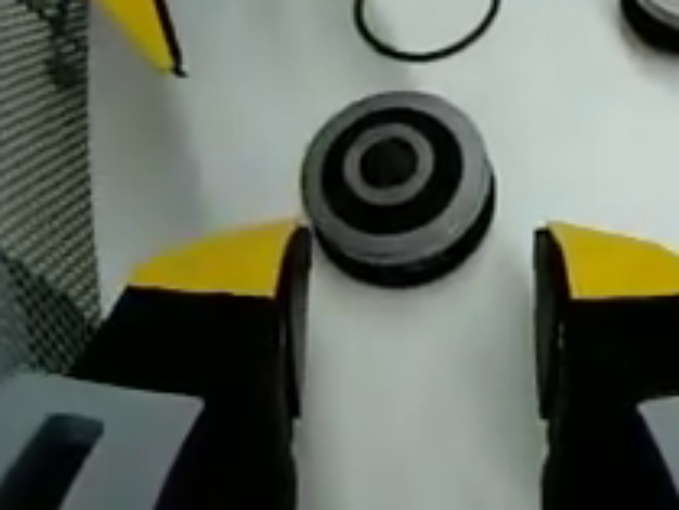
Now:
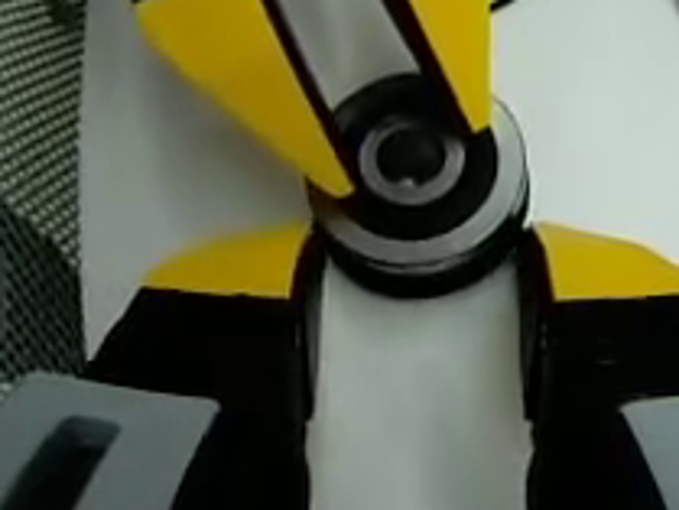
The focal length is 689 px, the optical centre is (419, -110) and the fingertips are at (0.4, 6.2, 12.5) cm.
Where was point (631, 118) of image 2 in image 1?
[583, 139]
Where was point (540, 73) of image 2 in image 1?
[499, 105]
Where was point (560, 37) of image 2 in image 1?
[515, 71]
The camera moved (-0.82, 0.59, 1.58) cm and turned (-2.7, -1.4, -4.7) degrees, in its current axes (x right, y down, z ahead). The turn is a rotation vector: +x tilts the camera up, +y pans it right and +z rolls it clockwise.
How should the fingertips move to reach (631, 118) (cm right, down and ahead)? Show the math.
In image 1: (583, 139)
Lens distortion: too large to triangulate
Estimated depth ≈ 13.8 cm
Right of the camera ≈ 4.6 cm
Down from the camera ≈ 4.9 cm
From the fingertips = (right, down, depth) − fingertips = (4.6, 4.9, 13.8) − (0.4, 6.2, 12.5) = (4.2, -1.3, 1.3) cm
If I closed now, would that point be between the fingertips? maybe
